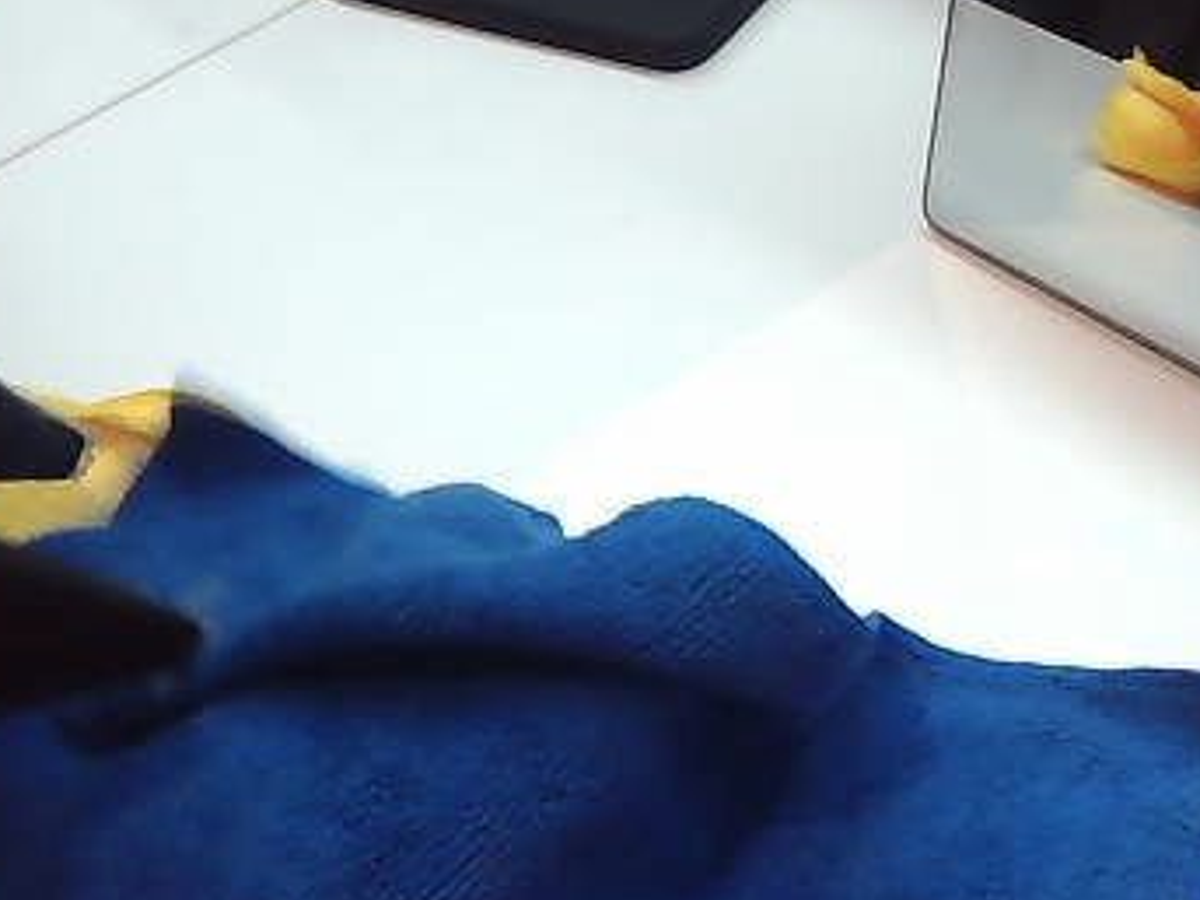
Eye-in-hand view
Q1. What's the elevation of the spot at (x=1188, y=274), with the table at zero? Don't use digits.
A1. two centimetres

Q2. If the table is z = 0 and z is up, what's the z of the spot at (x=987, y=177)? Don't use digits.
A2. two centimetres

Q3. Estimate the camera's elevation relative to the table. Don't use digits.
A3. twenty-eight centimetres

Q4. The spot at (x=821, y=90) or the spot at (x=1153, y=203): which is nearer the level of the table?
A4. the spot at (x=821, y=90)

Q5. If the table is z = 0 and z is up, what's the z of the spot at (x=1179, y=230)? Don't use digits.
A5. three centimetres

